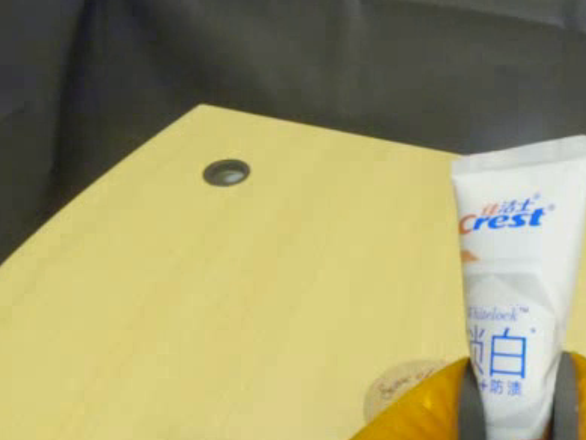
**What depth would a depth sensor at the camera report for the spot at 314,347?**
368 millimetres.

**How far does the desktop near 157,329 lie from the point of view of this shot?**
389 millimetres.

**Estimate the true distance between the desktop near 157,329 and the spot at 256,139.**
375 millimetres.

